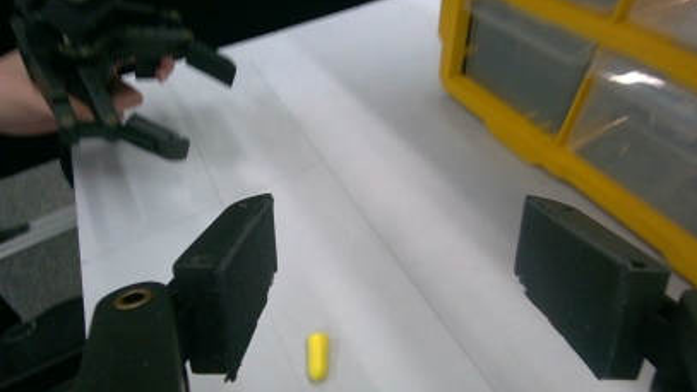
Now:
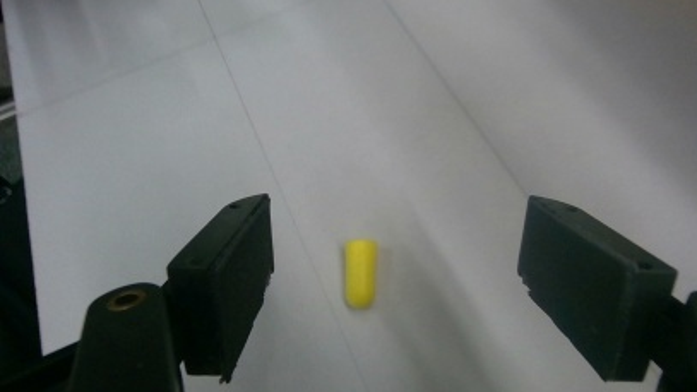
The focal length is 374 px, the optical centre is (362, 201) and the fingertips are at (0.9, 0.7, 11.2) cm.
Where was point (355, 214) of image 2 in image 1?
[314, 317]
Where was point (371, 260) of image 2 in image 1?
[324, 347]
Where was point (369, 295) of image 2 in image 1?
[324, 371]
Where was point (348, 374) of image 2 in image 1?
out of view
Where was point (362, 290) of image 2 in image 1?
[319, 367]
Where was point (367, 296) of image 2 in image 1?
[322, 372]
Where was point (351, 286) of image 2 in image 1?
[312, 365]
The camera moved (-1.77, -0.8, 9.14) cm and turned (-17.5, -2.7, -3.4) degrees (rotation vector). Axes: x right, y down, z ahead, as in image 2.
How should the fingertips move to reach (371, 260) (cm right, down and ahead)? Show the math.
In image 1: (324, 347)
Lens distortion: small
With the camera's turn undone = (324, 347) rotated by (17.5, 2.7, 3.4) degrees = (339, 224)
Shift in y = 224 - 260 = -36 px
Pixels from centre = 224 - 201 = 23 px
Depth = (focal length * move down - pixels from centre * move ahead) / shift = (374 * (-0.8) - 23 * 9.14) / (-36) = (-299.2 - 210.22) / (-36) = -509.42 / (-36) = 14.2 cm
Right of the camera = (x - centre x) * depth / focal length = (371 - 362) * 14.2 / 374 = 0.3 cm
Down from the camera = (y - centre y) * depth / focal length = (260 - 201) * 14.2 / 374 = 2.2 cm
Offset = (right, down, depth) - fingertips = (0.3, 2.2, 14.2) - (0.9, 0.7, 11.2) = (-0.6, 1.5, 3.0) cm
If I closed now, would that point be between the fingertips? no
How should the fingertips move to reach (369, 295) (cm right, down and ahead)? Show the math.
In image 1: (324, 371)
Lens distortion: small
With the camera's turn undone = (324, 371) rotated by (17.5, 2.7, 3.4) degrees = (338, 244)
Shift in y = 244 - 295 = -51 px
Pixels from centre = 244 - 201 = 43 px
Depth = (focal length * move down - pixels from centre * move ahead) / shift = (374 * (-0.8) - 43 * 9.14) / (-51) = (-299.2 - 393.02) / (-51) = -692.22 / (-51) = 13.6 cm
Right of the camera = (x - centre x) * depth / focal length = (369 - 362) * 13.6 / 374 = 0.3 cm
Down from the camera = (y - centre y) * depth / focal length = (295 - 201) * 13.6 / 374 = 3.4 cm
Offset = (right, down, depth) - fingertips = (0.3, 3.4, 13.6) - (0.9, 0.7, 11.2) = (-0.6, 2.7, 2.4) cm
If I closed now, would that point be between the fingertips? no
